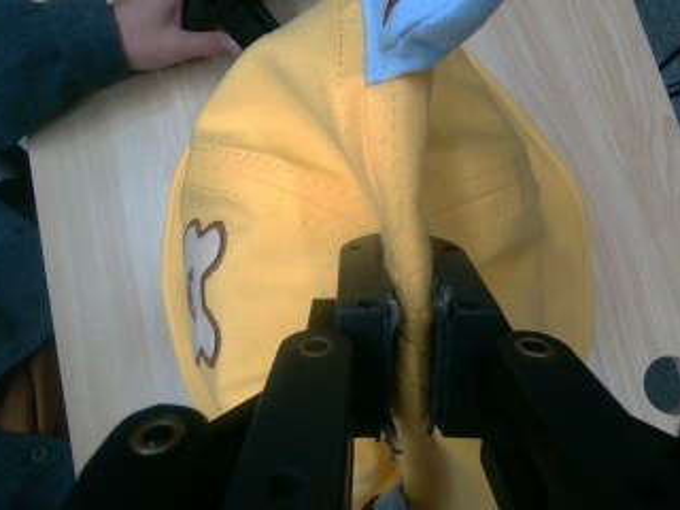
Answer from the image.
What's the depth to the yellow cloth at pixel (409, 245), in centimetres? Approximately 8.9 centimetres.
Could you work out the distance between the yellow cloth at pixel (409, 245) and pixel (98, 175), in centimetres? Approximately 42.1 centimetres.
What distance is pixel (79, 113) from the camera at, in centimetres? I'd say 43.8 centimetres.
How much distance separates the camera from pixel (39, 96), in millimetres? 396 millimetres, roughly.
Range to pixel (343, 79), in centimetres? Pixel (343, 79) sits about 10.2 centimetres away.
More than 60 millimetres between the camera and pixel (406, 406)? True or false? true
